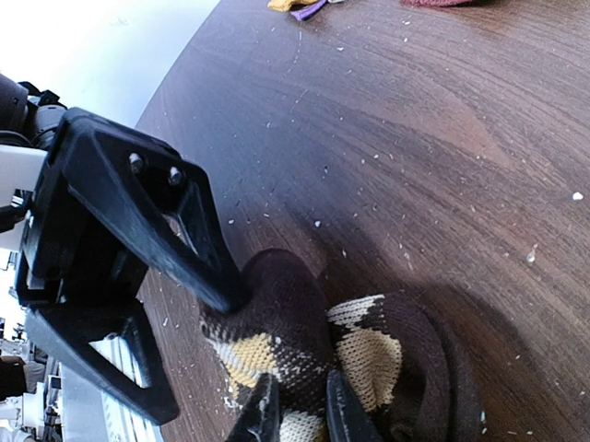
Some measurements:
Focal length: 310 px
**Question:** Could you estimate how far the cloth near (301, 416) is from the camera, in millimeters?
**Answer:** Somewhere near 76 mm.

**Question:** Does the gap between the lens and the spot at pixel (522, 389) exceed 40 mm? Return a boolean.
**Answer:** True

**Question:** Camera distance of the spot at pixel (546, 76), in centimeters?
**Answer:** It's about 8.6 cm away.

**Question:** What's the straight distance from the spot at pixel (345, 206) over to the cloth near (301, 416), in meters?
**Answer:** My estimate is 0.088 m.

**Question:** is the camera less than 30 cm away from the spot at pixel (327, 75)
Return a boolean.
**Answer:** True

